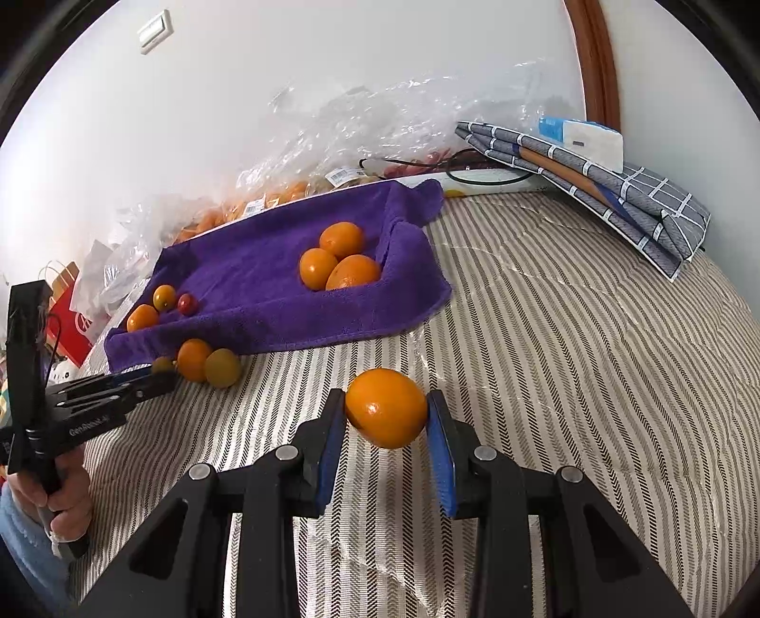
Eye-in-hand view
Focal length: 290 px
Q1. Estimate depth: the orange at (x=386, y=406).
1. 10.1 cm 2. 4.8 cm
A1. 1.

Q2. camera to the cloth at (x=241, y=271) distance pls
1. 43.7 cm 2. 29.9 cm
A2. 2.

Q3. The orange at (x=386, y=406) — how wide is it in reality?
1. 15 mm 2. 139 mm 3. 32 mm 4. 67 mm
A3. 3.

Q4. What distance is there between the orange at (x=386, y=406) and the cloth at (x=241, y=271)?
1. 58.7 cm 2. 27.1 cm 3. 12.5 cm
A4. 2.

